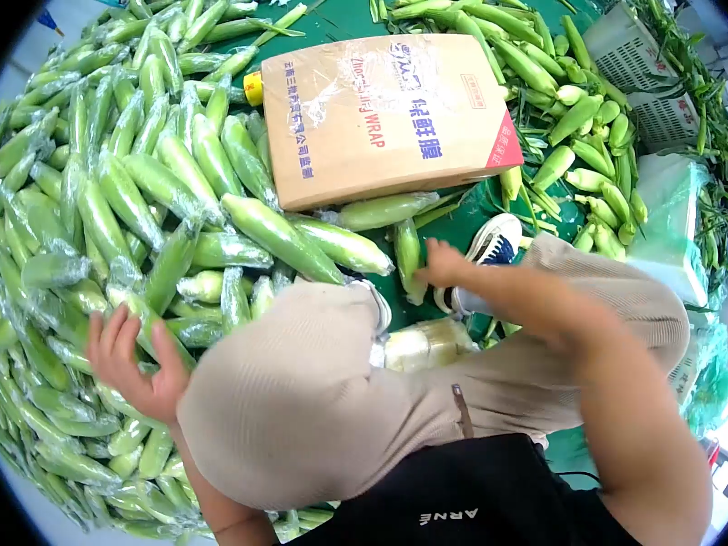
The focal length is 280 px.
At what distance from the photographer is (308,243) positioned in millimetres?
440

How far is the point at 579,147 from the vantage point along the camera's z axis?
0.542 m

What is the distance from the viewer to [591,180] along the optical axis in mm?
581

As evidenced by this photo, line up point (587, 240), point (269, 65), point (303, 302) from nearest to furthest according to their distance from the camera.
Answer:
1. point (303, 302)
2. point (269, 65)
3. point (587, 240)

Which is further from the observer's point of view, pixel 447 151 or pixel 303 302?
pixel 447 151

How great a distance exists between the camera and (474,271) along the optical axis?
15.66 inches

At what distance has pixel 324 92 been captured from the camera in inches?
15.34

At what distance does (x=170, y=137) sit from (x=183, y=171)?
7.4cm

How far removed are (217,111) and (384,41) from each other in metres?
0.372

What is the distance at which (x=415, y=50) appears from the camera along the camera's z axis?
38.5cm

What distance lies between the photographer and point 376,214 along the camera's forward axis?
20.86 inches

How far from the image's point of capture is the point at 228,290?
1.310ft

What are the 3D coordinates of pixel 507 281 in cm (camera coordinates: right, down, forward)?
(19.0, 1.1, 33.6)

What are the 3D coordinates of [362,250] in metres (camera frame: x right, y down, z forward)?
(-0.002, -0.039, 0.487)

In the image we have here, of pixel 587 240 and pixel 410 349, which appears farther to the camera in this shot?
pixel 587 240

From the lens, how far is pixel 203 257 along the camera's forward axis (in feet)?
1.287

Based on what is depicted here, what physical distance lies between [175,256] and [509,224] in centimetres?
66.0

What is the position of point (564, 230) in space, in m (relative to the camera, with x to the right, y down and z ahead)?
(0.578, -0.125, 0.652)

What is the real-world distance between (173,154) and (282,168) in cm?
21.0

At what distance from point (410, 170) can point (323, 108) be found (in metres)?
0.176

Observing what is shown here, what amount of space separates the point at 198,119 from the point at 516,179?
2.296 ft

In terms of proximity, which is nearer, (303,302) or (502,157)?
(303,302)

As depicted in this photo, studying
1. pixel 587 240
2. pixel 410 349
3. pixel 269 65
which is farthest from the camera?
pixel 587 240
